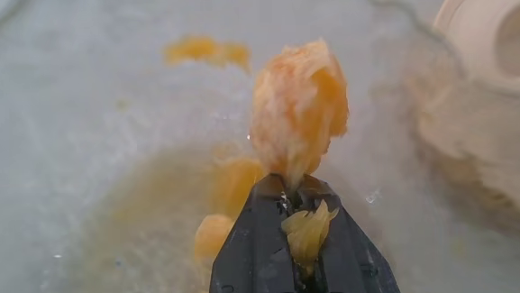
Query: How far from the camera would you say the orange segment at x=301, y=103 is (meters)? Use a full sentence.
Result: The distance from the camera to the orange segment at x=301, y=103 is 0.087 meters.
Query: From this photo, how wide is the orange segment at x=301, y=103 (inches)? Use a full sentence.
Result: The true width of the orange segment at x=301, y=103 is 1.1 inches.
